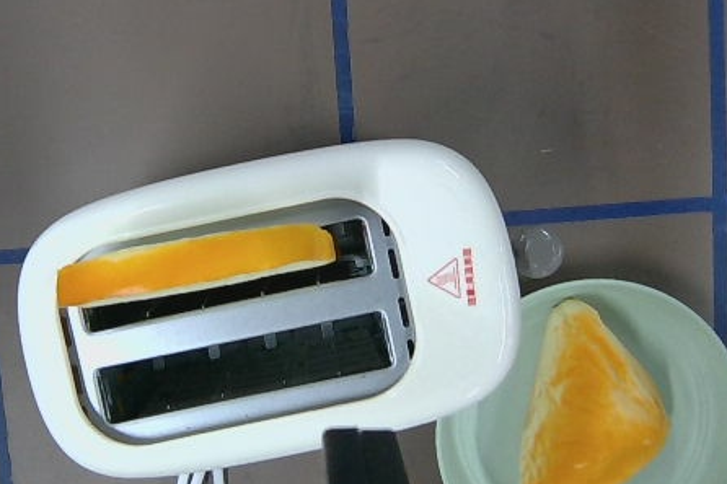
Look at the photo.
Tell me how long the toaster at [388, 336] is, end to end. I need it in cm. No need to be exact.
22 centimetres.
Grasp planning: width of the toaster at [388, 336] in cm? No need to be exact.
13 centimetres.
